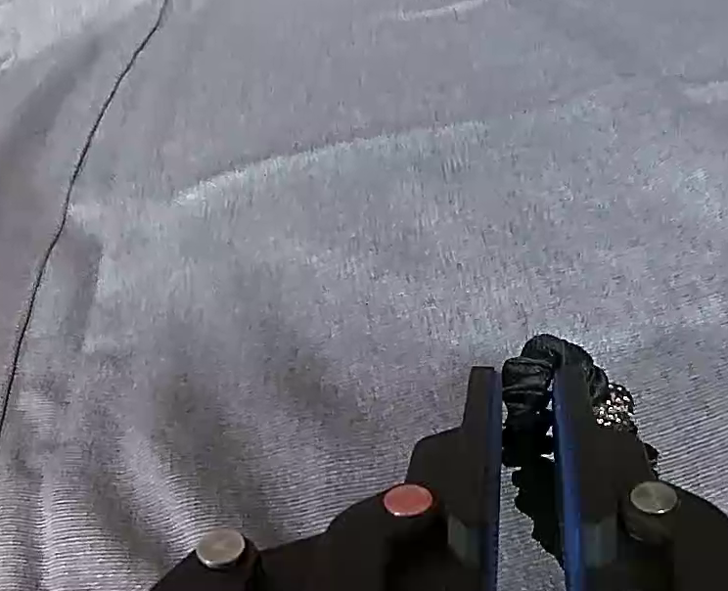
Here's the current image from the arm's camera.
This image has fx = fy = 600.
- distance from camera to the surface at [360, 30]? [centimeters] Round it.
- About 32 centimeters.
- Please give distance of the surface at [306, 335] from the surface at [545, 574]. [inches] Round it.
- About 4 inches.
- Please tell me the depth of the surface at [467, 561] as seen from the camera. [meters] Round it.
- About 0.07 meters.
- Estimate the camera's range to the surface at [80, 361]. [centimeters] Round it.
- About 22 centimeters.
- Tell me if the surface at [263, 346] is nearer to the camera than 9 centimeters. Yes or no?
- No.
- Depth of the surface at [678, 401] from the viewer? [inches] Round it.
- About 6 inches.
